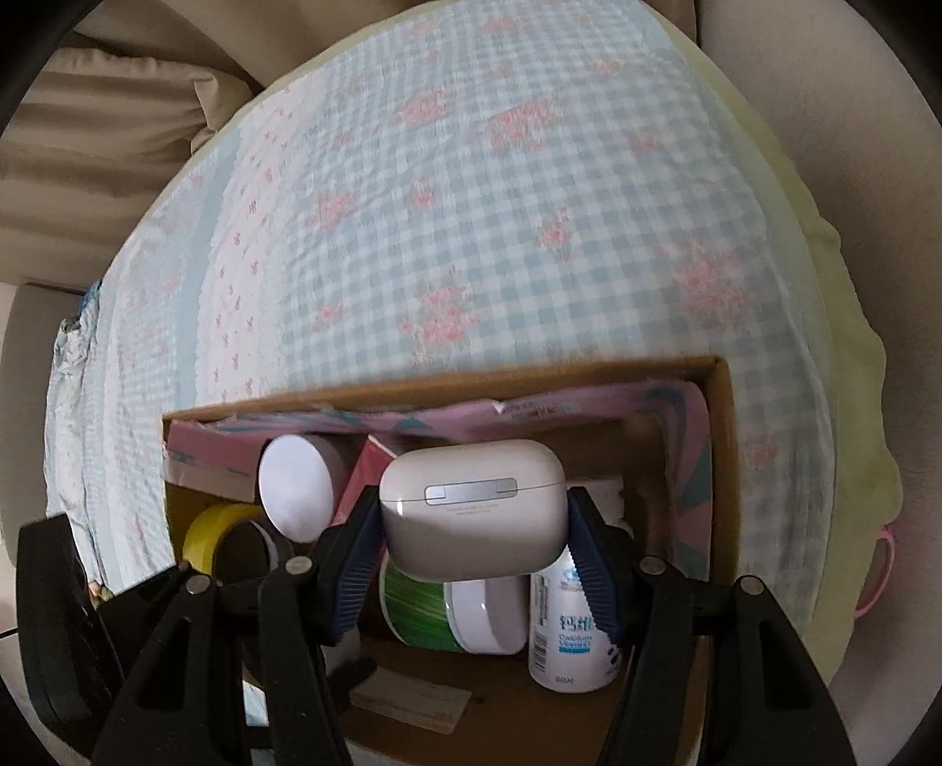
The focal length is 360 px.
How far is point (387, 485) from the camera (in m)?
0.109
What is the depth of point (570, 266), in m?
0.184
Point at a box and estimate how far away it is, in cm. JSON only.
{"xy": [722, 472], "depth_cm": 7.6}
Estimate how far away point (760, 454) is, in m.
0.140
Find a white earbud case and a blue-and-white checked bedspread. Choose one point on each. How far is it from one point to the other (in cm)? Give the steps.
White earbud case: at (471, 507), depth ≈ 10.3 cm
Blue-and-white checked bedspread: at (471, 207), depth ≈ 20.8 cm
Offset across the image ≈ 15.6 cm
Depth offset = 20.8 - 10.3 = 10.5 cm
Distance = √(offset across the image² + depth offset²) = √(15.6² + 10.5²) = 18.8 cm
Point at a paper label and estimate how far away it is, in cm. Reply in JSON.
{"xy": [413, 702], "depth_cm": 13.4}
